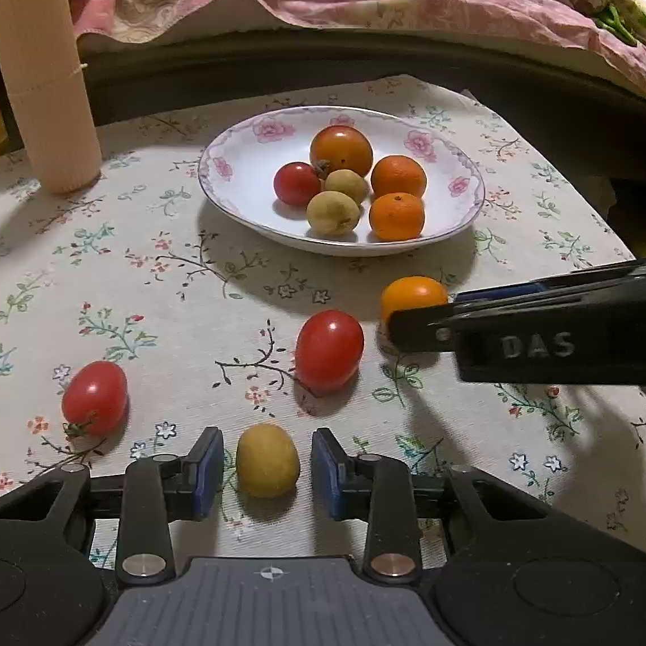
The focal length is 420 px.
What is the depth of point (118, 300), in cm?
22.6
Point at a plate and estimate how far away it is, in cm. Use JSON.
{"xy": [239, 166], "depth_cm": 27.9}
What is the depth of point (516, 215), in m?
0.27
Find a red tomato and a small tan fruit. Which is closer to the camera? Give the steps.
Red tomato: at (330, 339), depth ~ 17.6 cm
Small tan fruit: at (333, 214), depth ~ 22.7 cm
Compare the depths: 17.6 < 22.7
Closer: red tomato
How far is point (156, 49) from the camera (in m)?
0.32
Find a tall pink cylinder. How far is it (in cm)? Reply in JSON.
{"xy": [60, 130], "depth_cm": 25.9}
